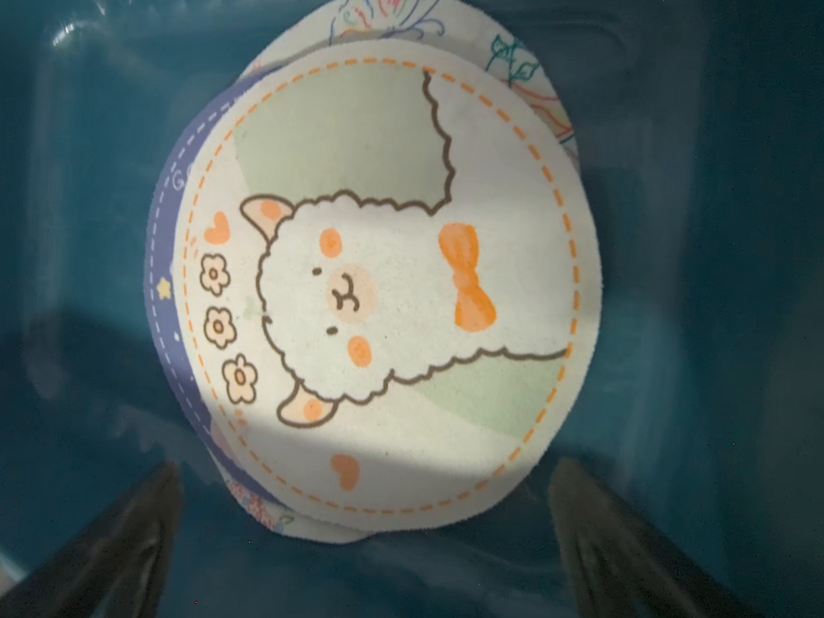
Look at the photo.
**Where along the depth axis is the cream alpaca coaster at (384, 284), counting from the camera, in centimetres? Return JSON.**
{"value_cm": 14.5}

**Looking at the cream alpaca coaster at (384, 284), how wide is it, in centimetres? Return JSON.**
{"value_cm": 17.0}

